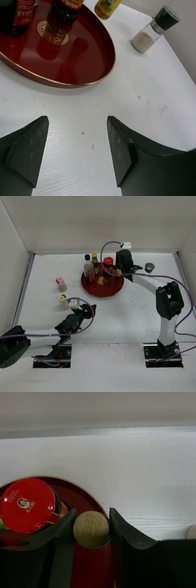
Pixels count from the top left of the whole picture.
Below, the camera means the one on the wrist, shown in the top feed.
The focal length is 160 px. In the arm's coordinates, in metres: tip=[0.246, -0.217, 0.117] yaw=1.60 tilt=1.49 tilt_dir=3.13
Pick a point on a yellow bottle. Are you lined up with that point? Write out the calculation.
Yellow bottle: at (108, 7)
Where the gripper would land, going straight down: (42, 150)
Gap right in the picture: about 0.072 m
Gap up in the picture: about 0.298 m
Picture right, in the arm's axes = (cos(yaw), sin(yaw)) = (cos(1.60), sin(1.60)) = (-0.029, 1.000)
Picture up, in the arm's axes = (-sin(yaw), cos(yaw)) = (-1.000, -0.029)
Move = gap right * picture right + gap up * picture up = 0.072 * (-0.029, 1.000) + 0.298 * (-1.000, -0.029) = (-0.300, 0.063) m
New position = tip + move = (0.246, -0.217) + (-0.300, 0.063) = (-0.054, -0.154) m
Length of the move = sqrt((-0.300)^2 + 0.063^2) = 0.307 m
Lined up (within 0.02 m)? 0.307 >= 0.02, so no
